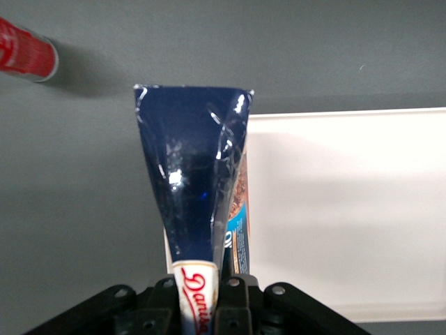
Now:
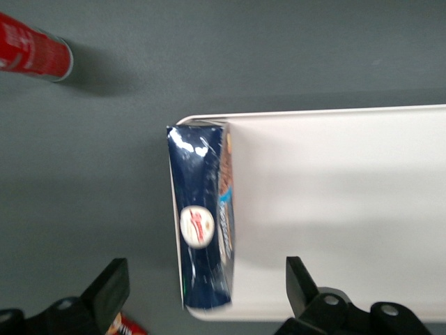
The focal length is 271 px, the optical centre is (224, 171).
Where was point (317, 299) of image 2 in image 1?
on the gripper
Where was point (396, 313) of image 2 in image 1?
on the gripper
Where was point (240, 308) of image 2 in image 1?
out of view
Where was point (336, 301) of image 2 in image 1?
on the gripper
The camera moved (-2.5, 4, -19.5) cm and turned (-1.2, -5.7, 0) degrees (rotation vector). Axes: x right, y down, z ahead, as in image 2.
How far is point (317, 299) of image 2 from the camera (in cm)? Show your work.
Same point in image 1: it moves with the camera, so can't triangulate
Estimated depth ≈ 10.3 cm
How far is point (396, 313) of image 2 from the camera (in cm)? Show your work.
Same point in image 1: it moves with the camera, so can't triangulate
Estimated depth ≈ 9.1 cm
